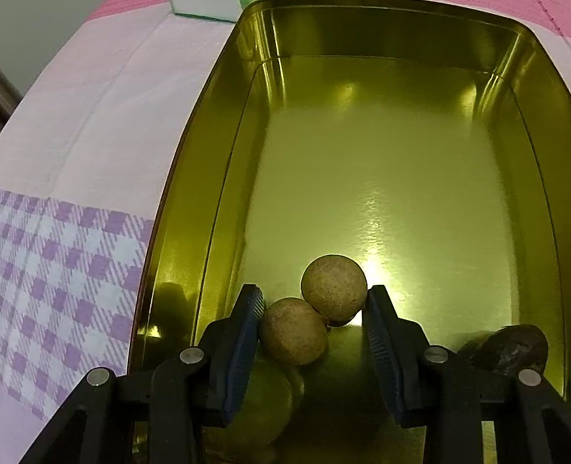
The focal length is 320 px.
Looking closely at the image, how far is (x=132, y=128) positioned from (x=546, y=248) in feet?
0.836

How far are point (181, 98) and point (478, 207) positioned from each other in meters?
0.192

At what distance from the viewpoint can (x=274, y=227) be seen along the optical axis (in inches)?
5.92

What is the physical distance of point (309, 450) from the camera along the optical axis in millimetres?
111

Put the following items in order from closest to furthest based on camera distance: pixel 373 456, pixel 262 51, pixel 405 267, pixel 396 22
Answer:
1. pixel 373 456
2. pixel 405 267
3. pixel 396 22
4. pixel 262 51

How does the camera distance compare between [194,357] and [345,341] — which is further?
[345,341]

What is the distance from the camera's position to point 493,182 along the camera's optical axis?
142 mm

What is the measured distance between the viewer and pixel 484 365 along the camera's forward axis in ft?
0.302

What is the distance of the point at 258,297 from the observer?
11.8 centimetres

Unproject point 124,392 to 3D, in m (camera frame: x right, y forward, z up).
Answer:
(-0.043, 0.071, -0.043)

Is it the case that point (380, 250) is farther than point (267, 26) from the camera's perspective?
No

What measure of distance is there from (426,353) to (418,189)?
0.304 ft

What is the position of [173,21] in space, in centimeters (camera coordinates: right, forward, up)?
(-11.1, 24.6, 19.4)

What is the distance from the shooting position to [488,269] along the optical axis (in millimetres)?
127

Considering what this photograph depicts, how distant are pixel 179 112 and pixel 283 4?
93mm

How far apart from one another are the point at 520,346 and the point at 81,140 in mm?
281

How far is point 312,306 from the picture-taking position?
4.40 inches

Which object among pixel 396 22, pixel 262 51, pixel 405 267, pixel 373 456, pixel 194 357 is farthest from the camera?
pixel 262 51

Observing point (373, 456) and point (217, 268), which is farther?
point (217, 268)

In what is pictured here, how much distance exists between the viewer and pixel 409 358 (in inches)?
2.99

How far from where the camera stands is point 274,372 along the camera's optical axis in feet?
0.413

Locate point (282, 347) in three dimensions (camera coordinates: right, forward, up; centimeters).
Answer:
(-0.1, 10.3, -3.8)

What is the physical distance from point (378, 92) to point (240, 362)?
0.161 metres
